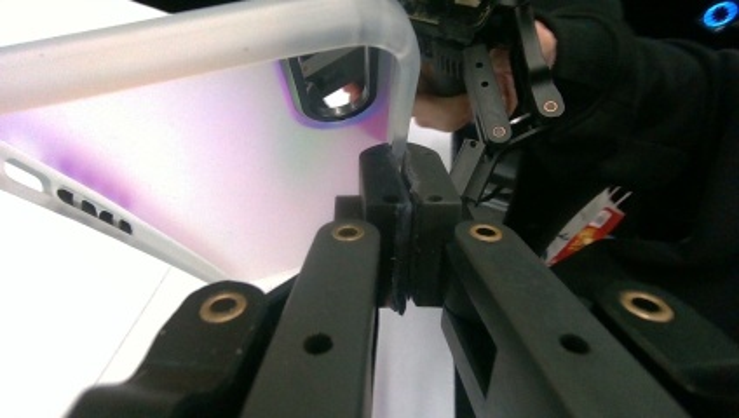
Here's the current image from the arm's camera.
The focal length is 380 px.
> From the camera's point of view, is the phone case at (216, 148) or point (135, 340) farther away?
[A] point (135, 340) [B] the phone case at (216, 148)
A
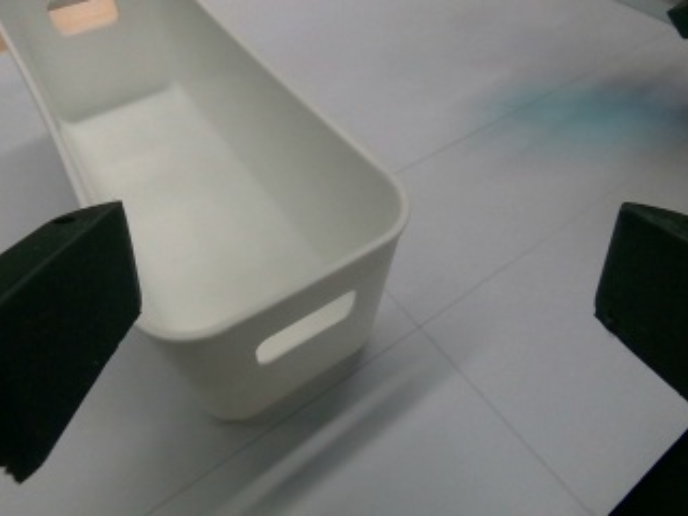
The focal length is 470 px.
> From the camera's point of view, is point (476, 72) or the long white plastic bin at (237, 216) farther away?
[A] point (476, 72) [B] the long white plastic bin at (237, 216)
A
